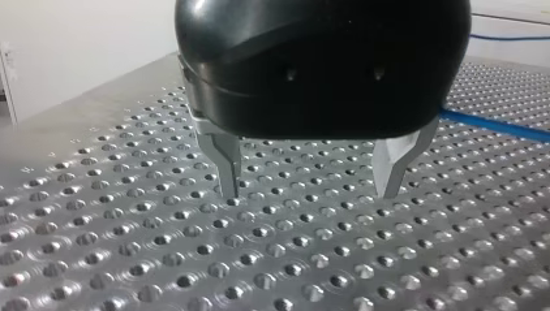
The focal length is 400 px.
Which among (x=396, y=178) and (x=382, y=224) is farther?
(x=382, y=224)

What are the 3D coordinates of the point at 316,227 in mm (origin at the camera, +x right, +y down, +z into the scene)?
(21, 36, 199)

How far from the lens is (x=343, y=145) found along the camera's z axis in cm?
29.0

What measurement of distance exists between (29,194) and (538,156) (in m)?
0.347

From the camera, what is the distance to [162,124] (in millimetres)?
293

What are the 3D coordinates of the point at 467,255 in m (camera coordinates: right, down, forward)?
(0.094, 0.049, 0.192)

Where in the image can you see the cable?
(501, 126)

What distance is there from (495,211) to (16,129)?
0.302m

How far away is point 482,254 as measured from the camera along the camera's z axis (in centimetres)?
19.3

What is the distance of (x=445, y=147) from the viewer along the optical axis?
30.5cm

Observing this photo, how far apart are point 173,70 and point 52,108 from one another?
139 millimetres

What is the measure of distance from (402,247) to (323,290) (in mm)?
53

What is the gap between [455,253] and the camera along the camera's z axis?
0.629 ft

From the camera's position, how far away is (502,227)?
0.711ft

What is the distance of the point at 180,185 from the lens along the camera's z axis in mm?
220

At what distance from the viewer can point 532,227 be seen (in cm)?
22.0

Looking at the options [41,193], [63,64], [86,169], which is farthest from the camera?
[63,64]
